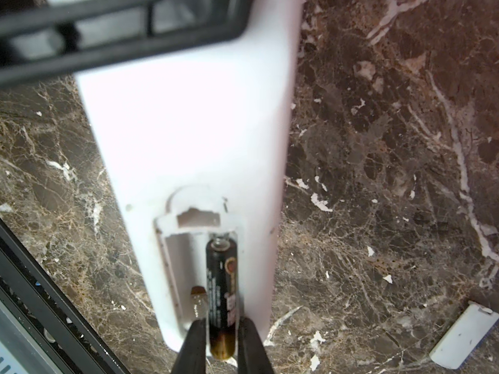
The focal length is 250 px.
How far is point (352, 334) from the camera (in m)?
0.230
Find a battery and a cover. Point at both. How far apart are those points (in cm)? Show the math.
Battery: pixel (221, 283), depth: about 8.0 cm
Cover: pixel (464, 333), depth: about 21.3 cm
Gap across the image: about 22.3 cm
Depth gap = 21.3 - 8.0 = 13.3 cm
Total distance = sqrt(gap across the image^2 + depth gap^2) = sqrt(22.3^2 + 13.3^2) = 26.0 cm
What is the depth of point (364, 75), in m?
0.196
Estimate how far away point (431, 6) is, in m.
0.184
